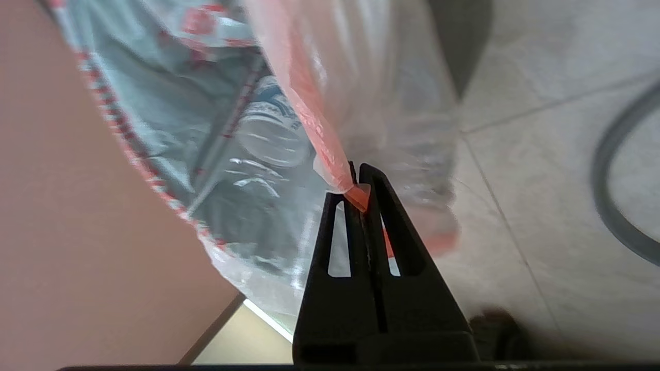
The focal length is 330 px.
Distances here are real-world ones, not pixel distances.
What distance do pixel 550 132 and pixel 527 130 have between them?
22mm

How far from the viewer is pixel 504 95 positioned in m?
0.35

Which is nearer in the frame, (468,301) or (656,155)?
(656,155)

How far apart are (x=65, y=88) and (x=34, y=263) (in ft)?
1.10

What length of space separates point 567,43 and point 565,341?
45.2 cm

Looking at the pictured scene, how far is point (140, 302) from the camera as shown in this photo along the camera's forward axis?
654 millimetres

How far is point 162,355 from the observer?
0.67 meters

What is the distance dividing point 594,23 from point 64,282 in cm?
82.2

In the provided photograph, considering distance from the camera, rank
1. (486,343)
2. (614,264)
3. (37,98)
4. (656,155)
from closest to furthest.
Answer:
(656,155) → (614,264) → (486,343) → (37,98)

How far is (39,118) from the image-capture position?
0.61 metres

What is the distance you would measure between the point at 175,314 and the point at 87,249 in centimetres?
21.3

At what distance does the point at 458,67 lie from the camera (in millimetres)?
360

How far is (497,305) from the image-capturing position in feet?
1.77

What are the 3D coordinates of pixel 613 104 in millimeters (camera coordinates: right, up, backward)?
(270, 78, -308)

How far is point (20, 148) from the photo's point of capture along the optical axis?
586 mm

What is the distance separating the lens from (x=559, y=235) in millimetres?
411

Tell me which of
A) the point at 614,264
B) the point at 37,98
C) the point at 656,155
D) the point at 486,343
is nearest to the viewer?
the point at 656,155

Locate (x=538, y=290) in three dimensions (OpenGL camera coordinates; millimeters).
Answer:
(307, -152, -478)

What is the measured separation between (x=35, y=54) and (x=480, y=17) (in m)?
0.78

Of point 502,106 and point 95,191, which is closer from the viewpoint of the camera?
point 502,106

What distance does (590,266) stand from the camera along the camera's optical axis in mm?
413

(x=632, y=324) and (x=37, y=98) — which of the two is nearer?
(x=632, y=324)

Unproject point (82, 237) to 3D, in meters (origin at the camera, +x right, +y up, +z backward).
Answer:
(-0.458, -0.095, -0.617)
